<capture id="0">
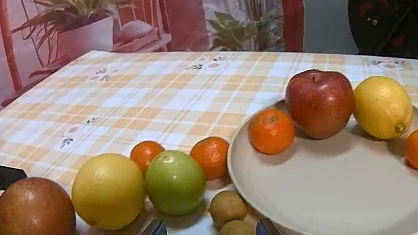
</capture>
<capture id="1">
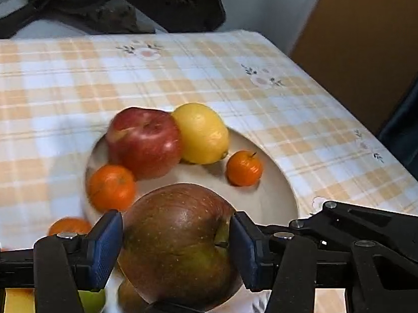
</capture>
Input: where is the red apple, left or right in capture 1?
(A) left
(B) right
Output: A
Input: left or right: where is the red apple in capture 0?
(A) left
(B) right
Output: B
